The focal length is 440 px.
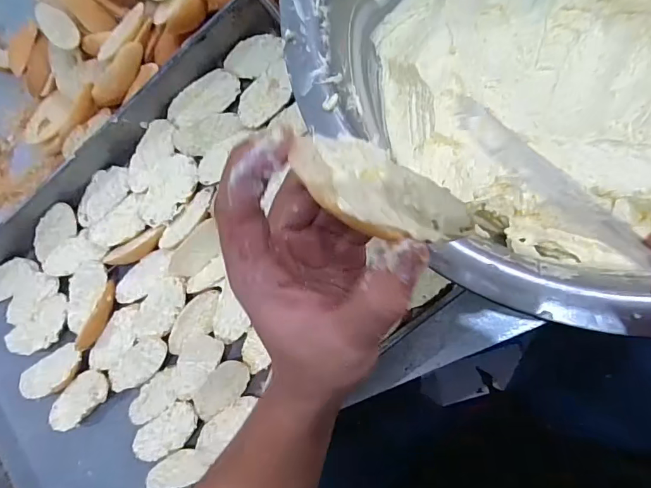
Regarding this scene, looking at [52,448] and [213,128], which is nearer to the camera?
[213,128]

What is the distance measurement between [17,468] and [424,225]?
618mm

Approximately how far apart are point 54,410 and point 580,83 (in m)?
0.650

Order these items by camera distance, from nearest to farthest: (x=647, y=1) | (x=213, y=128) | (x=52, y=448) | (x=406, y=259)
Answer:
(x=406, y=259)
(x=647, y=1)
(x=213, y=128)
(x=52, y=448)

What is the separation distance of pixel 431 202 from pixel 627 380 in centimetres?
35.9

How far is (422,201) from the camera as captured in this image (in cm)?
17.1

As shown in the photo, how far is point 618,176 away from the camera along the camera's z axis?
0.312 m

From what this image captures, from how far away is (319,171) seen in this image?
0.157 metres

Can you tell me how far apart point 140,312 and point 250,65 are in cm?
29.9

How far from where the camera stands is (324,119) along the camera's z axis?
314mm

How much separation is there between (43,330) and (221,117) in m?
0.330

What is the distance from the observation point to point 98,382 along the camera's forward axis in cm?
51.5

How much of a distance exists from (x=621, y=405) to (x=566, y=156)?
0.813ft

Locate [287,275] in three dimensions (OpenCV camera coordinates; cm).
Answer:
(-1.6, 1.4, 19.8)

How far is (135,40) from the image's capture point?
48.7 cm

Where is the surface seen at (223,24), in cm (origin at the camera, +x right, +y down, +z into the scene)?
(-10.3, -22.3, 45.5)

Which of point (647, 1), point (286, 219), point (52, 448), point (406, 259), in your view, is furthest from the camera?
point (52, 448)

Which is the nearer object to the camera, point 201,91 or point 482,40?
point 482,40

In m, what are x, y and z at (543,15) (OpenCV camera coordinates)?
(0.209, -0.220, 0.401)

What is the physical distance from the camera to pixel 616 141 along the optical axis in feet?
1.034

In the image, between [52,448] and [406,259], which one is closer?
[406,259]

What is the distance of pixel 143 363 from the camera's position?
49.7cm

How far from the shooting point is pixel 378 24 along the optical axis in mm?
410
